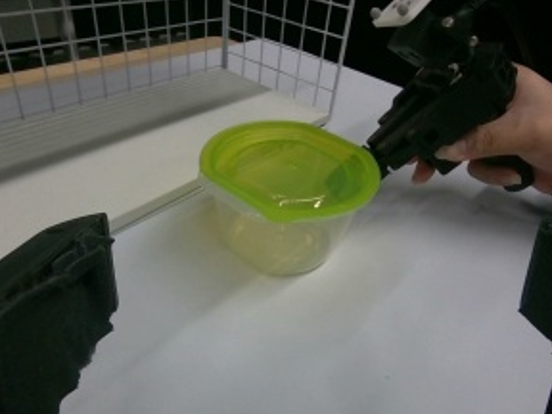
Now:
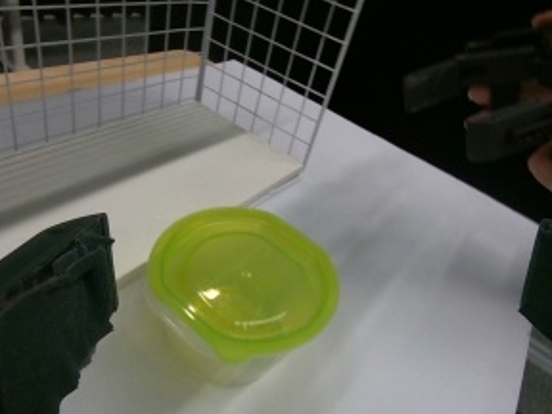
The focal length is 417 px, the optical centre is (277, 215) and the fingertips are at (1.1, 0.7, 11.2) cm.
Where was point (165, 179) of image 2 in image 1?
[192, 127]
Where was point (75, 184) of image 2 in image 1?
[107, 134]
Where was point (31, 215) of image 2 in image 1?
[65, 158]
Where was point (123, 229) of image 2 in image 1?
[154, 166]
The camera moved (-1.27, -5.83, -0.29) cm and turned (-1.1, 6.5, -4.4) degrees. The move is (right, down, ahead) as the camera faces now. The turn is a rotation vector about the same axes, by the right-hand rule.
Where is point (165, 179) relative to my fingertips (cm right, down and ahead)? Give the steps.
In image 1: (192, 127)
Lens distortion: small
Without the rotation = (192, 127) rotated by (1.1, -6.5, 4.4) degrees = (149, 108)
Parallax in y = 108 - 179 = -71 px
Pixels from centre = 108 - 215 = -107 px
Depth = (focal length * move down - pixels from centre * move ahead) / parallax = (417 * (-5.83) - (-107) * (-0.29)) / (-71) = (-2431.11 - 31.03) / (-71) = -2462.14 / (-71) = 34.7 cm
Right of the camera = (x - centre x) * depth / focal length = (165 - 277) * 34.7 / 417 = -9.3 cm
Down from the camera = (y - centre y) * depth / focal length = (179 - 215) * 34.7 / 417 = -3.0 cm
From the fingertips = (right, down, depth) - fingertips = (-9.3, -3.0, 34.7) - (1.1, 0.7, 11.2) = (-10.4, -3.7, 23.5) cm
Between the fingers? no
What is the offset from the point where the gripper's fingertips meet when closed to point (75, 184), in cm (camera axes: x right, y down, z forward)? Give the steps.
In image 1: (107, 134)
Lens distortion: small
Without the rotation = (107, 134) rotated by (1.1, -6.5, 4.4) degrees = (56, 106)
Parallax in y = 106 - 184 = -78 px
Pixels from centre = 106 - 215 = -109 px
Depth = (focal length * move down - pixels from centre * move ahead) / parallax = (417 * (-5.83) - (-109) * (-0.29)) / (-78) = (-2431.11 - 31.61) / (-78) = -2462.72 / (-78) = 31.6 cm
Right of the camera ~ -15.4 cm
Down from the camera ~ -2.4 cm
From the fingertips = (right, down, depth) - fingertips = (-15.4, -2.4, 31.6) - (1.1, 0.7, 11.2) = (-16.5, -3.1, 20.4) cm
Between the fingers? no
